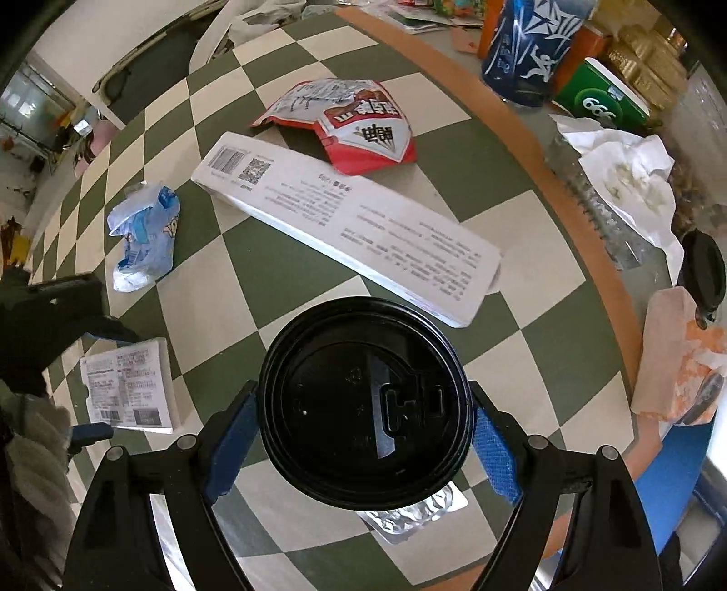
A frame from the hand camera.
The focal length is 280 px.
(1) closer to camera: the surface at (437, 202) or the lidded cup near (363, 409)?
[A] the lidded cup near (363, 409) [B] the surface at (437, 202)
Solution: A
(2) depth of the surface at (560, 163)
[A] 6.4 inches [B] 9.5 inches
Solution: A
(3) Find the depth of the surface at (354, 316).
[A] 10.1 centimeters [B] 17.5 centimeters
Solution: A
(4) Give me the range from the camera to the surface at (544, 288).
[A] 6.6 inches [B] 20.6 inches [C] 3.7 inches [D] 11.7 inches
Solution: A
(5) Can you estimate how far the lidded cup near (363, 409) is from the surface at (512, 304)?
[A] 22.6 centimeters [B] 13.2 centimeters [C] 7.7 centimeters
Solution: B
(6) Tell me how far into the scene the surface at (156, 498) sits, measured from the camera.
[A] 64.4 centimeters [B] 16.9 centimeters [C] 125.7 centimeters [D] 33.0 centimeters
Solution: B
